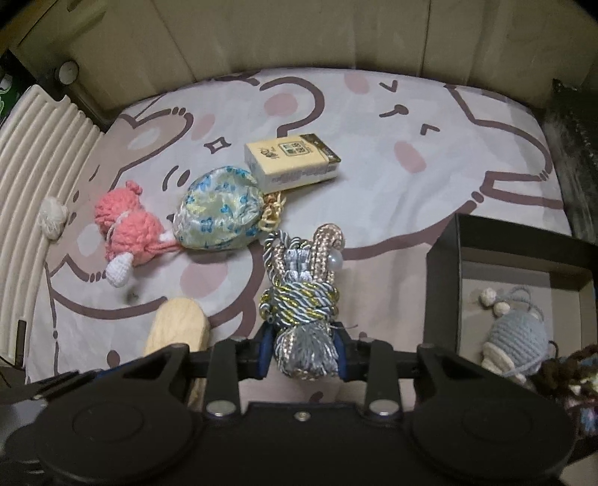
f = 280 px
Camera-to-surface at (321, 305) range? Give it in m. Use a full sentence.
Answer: In camera coordinates, the surface at (321, 305) has a depth of 0.131 m.
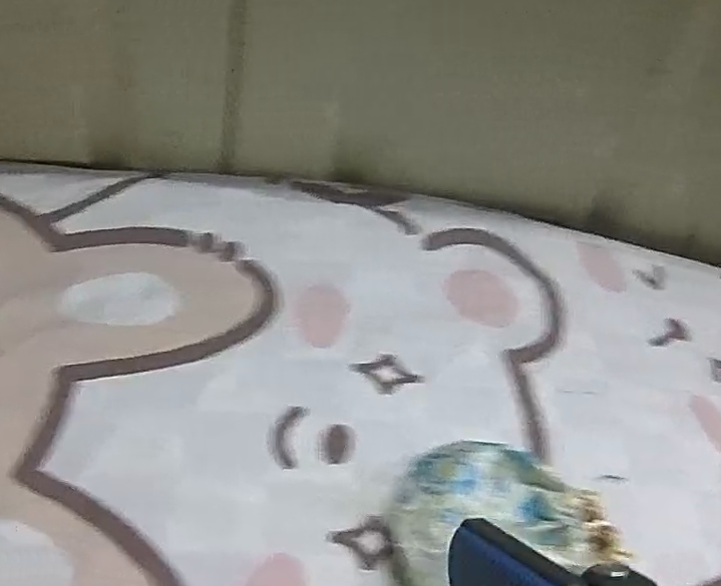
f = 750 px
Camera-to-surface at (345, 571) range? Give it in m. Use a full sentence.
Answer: In camera coordinates, the surface at (345, 571) has a depth of 0.311 m.
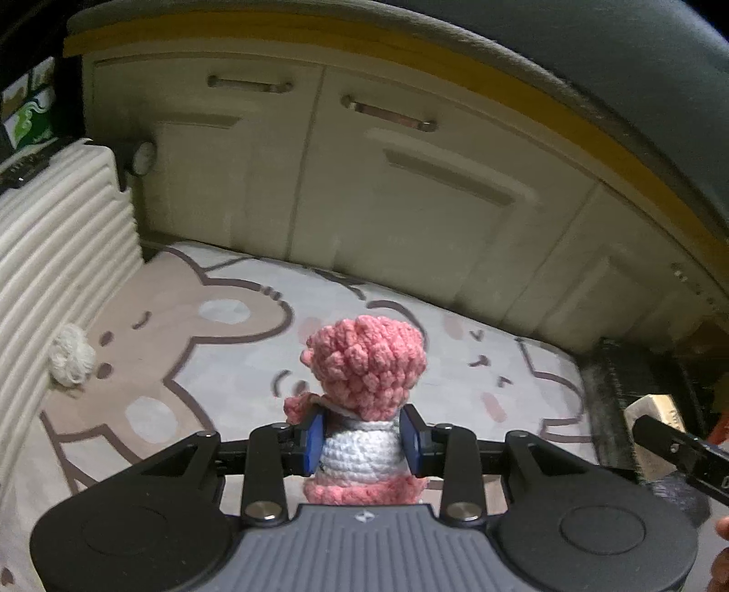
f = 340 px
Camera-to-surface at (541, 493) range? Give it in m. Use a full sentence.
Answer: In camera coordinates, the surface at (541, 493) has a depth of 0.061 m.
